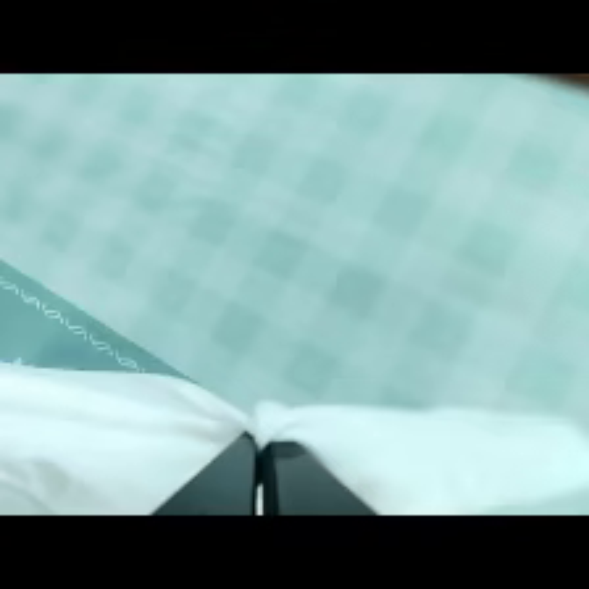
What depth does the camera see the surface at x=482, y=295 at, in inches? 18.6in
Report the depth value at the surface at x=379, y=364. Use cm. 48.6cm
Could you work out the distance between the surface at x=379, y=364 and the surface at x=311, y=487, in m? 0.352m
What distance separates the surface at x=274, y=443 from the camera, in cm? 18.0cm
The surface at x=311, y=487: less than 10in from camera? yes
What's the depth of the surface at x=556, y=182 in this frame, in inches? 19.0in
